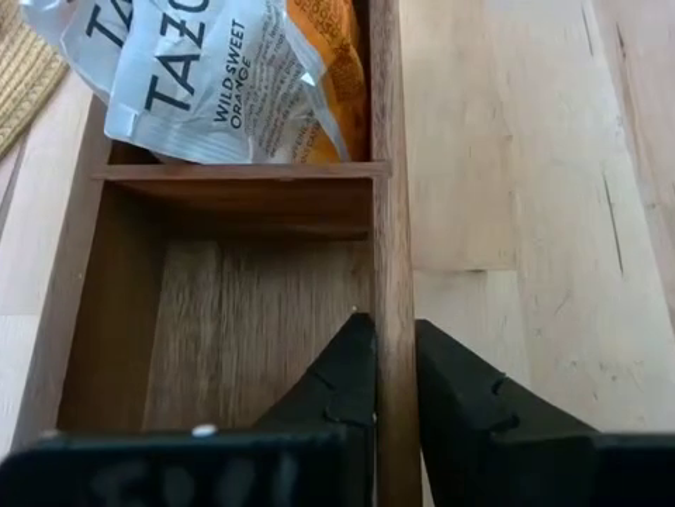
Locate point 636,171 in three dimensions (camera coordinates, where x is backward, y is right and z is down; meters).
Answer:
(-0.157, 0.107, -0.029)

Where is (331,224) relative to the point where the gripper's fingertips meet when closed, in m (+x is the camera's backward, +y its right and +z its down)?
(-0.027, -0.016, -0.029)

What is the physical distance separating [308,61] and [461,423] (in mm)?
79

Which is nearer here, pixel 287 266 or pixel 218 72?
pixel 218 72

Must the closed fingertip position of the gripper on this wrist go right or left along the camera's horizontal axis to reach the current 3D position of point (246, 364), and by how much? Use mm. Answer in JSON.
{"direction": "left", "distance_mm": 42}

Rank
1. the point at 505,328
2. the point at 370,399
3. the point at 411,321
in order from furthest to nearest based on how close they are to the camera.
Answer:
1. the point at 505,328
2. the point at 411,321
3. the point at 370,399

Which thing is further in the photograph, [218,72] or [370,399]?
[218,72]

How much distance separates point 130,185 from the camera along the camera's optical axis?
0.114 meters

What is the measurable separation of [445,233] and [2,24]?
0.653 ft

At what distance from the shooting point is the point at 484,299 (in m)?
0.144

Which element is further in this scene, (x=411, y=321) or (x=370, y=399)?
(x=411, y=321)

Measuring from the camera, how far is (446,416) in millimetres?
73

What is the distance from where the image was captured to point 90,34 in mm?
95

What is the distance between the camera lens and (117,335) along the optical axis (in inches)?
4.70

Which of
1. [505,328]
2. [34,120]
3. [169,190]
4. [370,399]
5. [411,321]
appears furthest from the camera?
[34,120]

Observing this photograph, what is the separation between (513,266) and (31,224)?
167 millimetres

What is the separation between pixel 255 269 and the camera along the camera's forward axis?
0.486 feet

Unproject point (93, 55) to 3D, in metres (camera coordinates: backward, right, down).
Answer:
(-0.097, -0.051, -0.041)

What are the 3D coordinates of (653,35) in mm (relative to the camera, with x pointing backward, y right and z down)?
(-178, 127, -88)

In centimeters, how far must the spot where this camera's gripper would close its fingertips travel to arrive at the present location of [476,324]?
4.4

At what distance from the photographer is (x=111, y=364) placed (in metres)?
0.116

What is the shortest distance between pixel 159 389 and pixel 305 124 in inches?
3.44

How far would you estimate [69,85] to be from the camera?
18.4cm

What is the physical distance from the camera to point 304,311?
0.143 meters

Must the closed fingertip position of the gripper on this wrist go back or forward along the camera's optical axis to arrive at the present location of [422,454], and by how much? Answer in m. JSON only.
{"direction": "back", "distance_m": 0.022}

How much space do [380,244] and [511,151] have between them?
89 mm

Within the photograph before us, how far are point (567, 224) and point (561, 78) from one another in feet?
0.207
